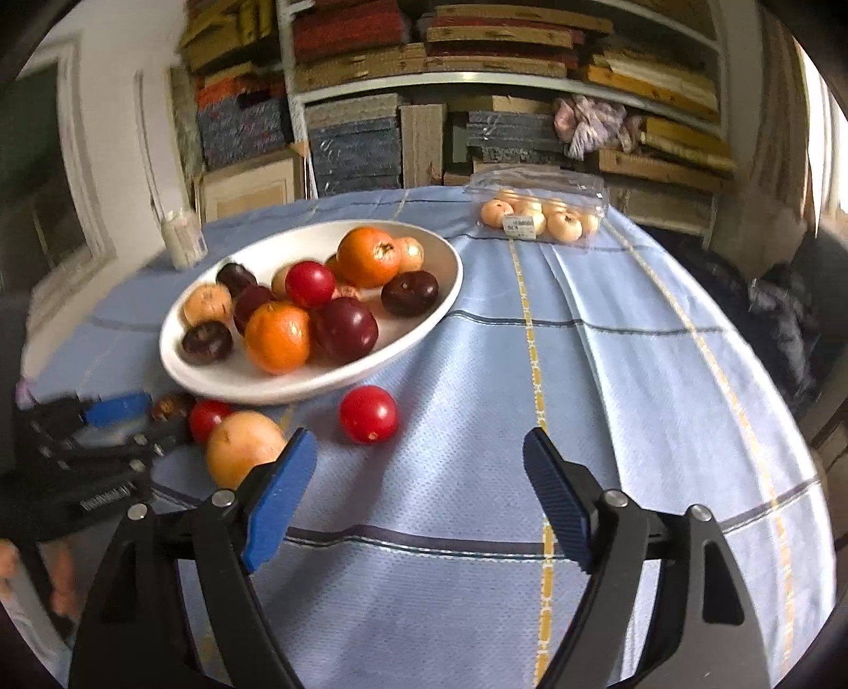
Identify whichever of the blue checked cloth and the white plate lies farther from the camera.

Of the blue checked cloth and the white plate, the one with the larger depth is the white plate.

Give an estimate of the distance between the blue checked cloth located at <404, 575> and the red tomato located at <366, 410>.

The Euclidean distance from the blue checked cloth located at <404, 575> to the red tomato located at <366, 410> measures 8.3 cm.

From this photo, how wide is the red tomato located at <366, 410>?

Side to side, the width of the red tomato located at <366, 410> is about 2.9 cm.

